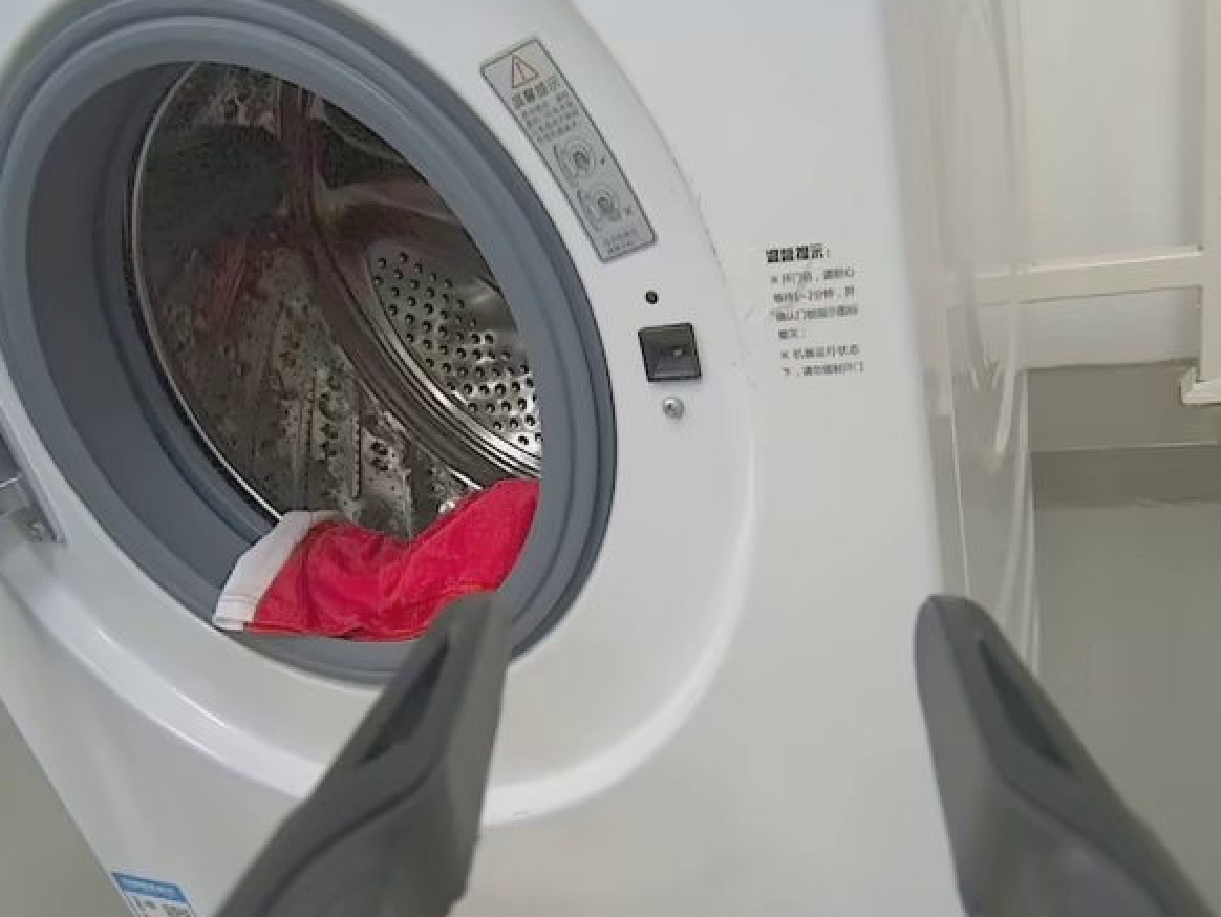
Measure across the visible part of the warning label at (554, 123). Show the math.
Physical size ≈ 7.8 cm
Edge pixels: (509, 51), (634, 250)
Apparent size = √((634 - 509)² + (250 - 51)²) = 235 px
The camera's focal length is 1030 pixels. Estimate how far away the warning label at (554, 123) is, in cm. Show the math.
Distance = focal length × physical size / apparent size = 1030 × 7.8 / 235 = 34.2 cm
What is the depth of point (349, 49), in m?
0.359
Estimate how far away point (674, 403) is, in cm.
37.7
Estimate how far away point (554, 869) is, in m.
0.494
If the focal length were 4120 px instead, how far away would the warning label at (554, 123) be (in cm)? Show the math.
Distance = focal length × physical size / apparent size = 4120 × 7.8 / 235 = 136.7 cm
